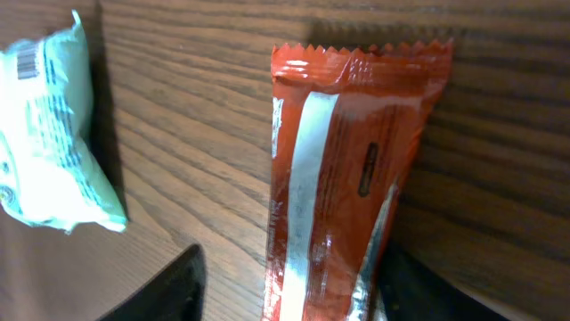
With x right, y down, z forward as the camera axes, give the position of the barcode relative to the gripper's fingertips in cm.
(-12.8, -8.3, 4.9)
